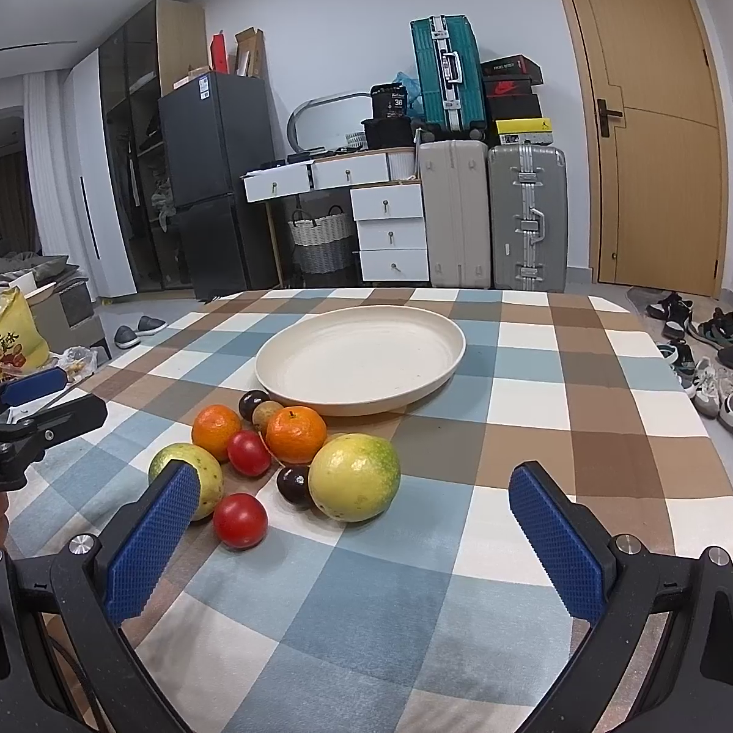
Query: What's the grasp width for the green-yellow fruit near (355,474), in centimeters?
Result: 5.2 cm
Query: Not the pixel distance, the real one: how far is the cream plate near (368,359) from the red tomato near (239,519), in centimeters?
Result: 23.9 cm
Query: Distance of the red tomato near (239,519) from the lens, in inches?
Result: 7.8 in
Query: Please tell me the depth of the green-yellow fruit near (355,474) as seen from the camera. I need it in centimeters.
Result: 19.8 cm
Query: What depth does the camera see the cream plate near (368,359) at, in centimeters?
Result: 40.2 cm
